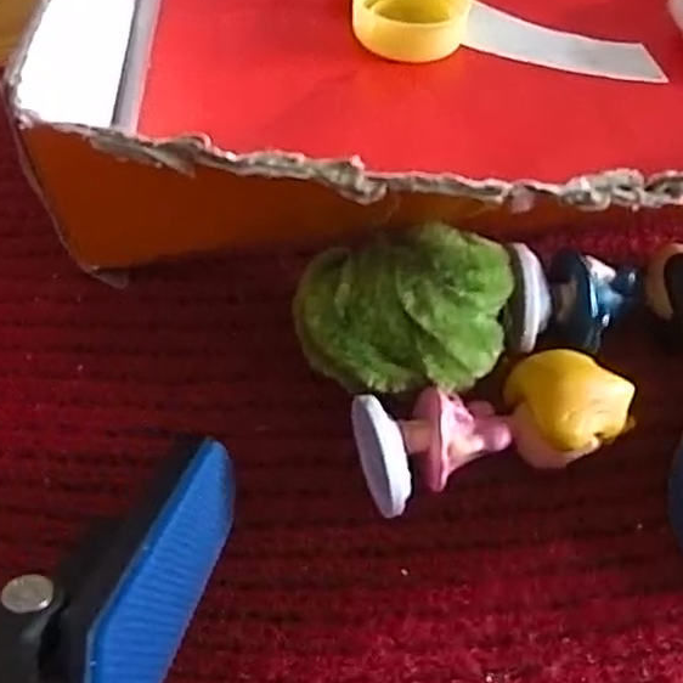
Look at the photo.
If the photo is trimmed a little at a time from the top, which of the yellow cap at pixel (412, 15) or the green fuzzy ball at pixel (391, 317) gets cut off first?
the yellow cap
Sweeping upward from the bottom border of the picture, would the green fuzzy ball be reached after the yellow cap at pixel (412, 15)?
no
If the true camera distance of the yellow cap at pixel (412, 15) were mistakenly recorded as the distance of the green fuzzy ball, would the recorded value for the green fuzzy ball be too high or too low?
too high
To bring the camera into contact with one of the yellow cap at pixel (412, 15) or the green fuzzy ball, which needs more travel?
the yellow cap
